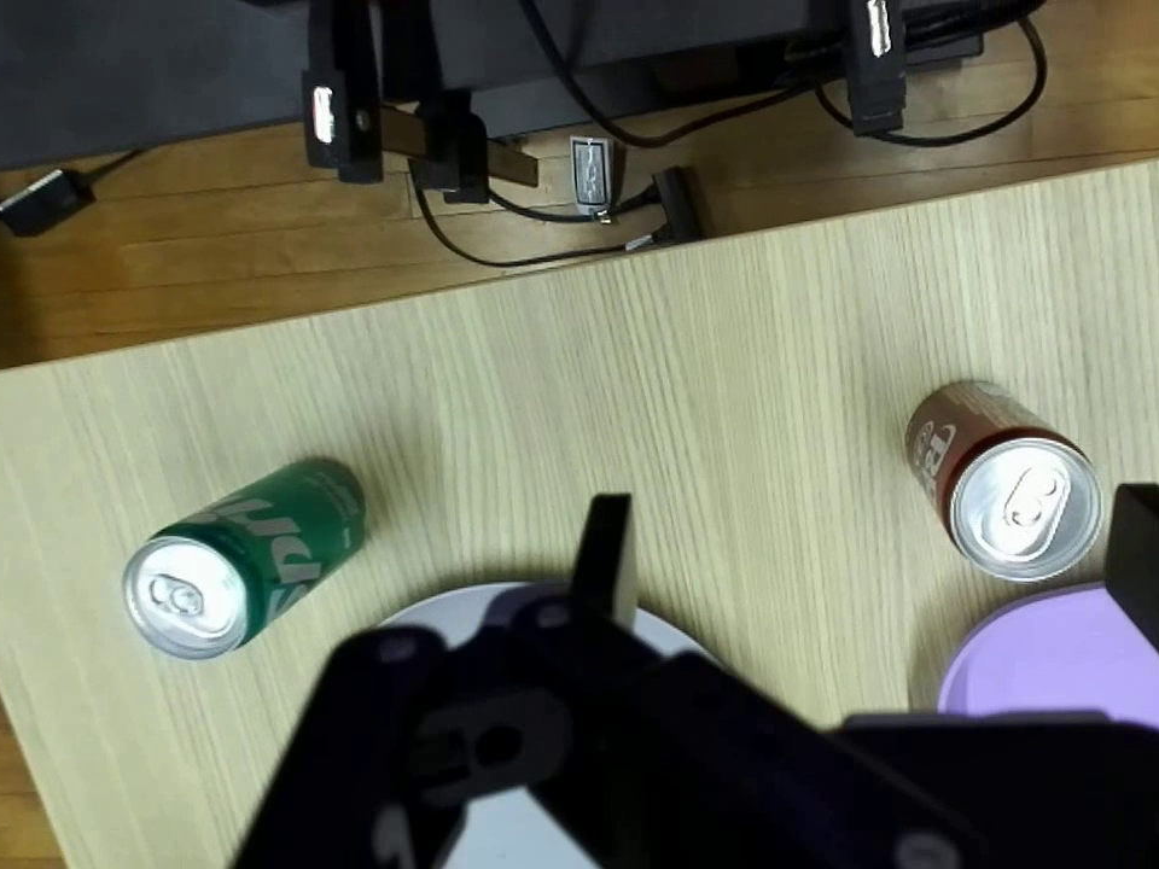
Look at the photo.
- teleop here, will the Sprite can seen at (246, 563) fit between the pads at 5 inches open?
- yes
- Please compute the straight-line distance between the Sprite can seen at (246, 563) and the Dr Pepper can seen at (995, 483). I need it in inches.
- 11.6 inches
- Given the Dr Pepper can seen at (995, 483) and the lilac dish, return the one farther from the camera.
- the lilac dish
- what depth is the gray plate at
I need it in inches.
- 19.0 inches
